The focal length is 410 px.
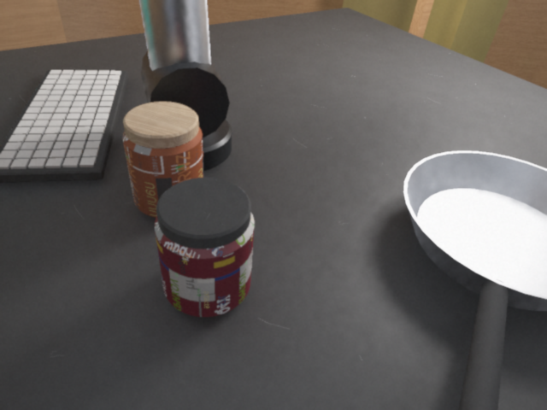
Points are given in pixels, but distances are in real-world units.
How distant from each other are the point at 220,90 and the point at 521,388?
0.412m

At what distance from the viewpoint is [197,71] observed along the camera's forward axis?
0.456 meters

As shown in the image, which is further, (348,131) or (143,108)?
(348,131)

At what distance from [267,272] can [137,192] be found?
6.48 inches

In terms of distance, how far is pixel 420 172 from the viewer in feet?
1.666

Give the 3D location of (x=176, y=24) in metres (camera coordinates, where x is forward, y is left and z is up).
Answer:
(0.433, 0.101, 0.189)

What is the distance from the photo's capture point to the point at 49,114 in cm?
58.2

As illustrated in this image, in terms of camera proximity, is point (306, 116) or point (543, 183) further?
point (306, 116)

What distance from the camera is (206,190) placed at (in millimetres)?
346

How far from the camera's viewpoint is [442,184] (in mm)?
535

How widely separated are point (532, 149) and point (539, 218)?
0.626 ft

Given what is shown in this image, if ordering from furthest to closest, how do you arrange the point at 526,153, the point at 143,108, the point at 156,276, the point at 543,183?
1. the point at 526,153
2. the point at 543,183
3. the point at 143,108
4. the point at 156,276

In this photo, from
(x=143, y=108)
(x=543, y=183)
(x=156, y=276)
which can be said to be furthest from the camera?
(x=543, y=183)

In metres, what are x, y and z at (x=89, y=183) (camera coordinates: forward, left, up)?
(0.501, 0.222, 0.026)

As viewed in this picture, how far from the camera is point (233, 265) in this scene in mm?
334

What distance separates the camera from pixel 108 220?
1.489 ft

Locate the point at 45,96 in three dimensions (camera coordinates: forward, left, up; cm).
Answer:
(62.3, 34.2, 16.4)

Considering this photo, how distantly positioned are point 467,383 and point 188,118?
33.4 cm

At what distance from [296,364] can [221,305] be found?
0.079m

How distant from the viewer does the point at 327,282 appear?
411 millimetres

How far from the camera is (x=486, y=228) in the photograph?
1.598 ft

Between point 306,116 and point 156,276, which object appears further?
point 306,116

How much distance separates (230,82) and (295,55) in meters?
0.200
